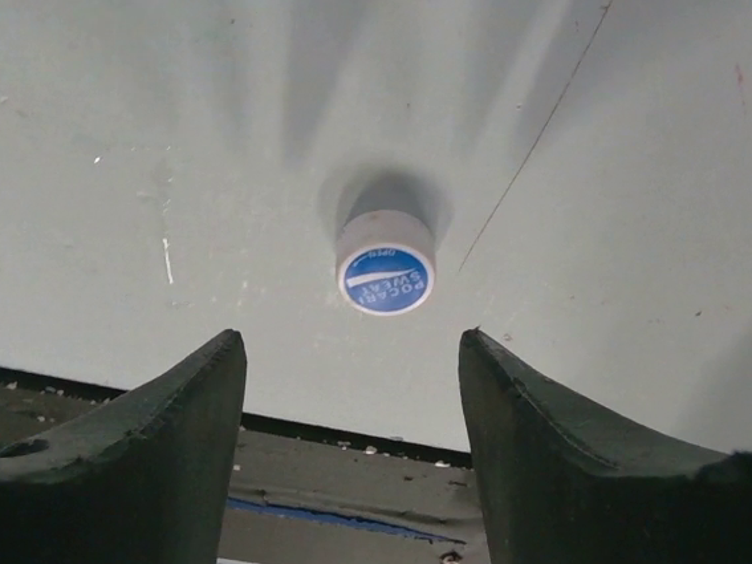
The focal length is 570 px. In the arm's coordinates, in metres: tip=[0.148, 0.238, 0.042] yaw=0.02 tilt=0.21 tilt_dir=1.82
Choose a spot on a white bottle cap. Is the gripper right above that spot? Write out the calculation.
White bottle cap: at (385, 243)
Spot straight below the gripper: (355, 284)
Gap right in the picture ≈ 0.008 m
Gap up in the picture ≈ 0.015 m
Picture right, in the arm's axes = (cos(yaw), sin(yaw)) = (cos(0.02), sin(0.02)) = (1.000, 0.020)
Picture up, in the arm's axes = (-sin(yaw), cos(yaw)) = (-0.020, 1.000)
Move = gap right × picture right + gap up × picture up = 0.008 × (1.000, 0.020) + 0.015 × (-0.020, 1.000) = (0.008, 0.015) m
Goal = tip + move = (0.148, 0.238) + (0.008, 0.015) = (0.156, 0.253) m
Distance to move = √(0.008² + 0.015²) = 0.017 m
Lined up (within 0.02 m)? 0.017 < 0.02, so yes
